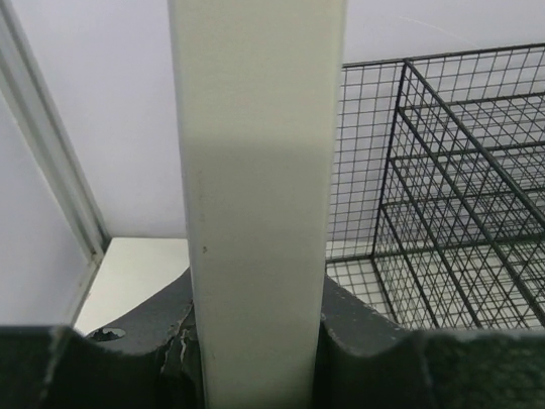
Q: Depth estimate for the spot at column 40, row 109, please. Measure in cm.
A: Somewhere near 43.3 cm.
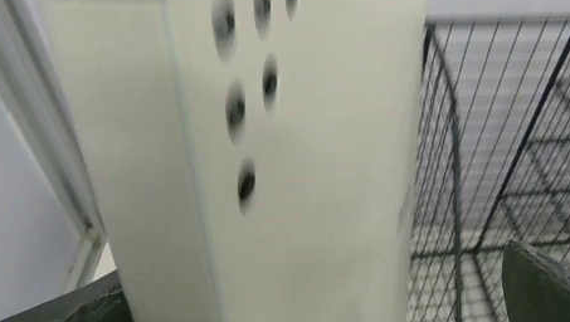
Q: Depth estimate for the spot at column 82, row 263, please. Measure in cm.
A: Somewhere near 51.8 cm.
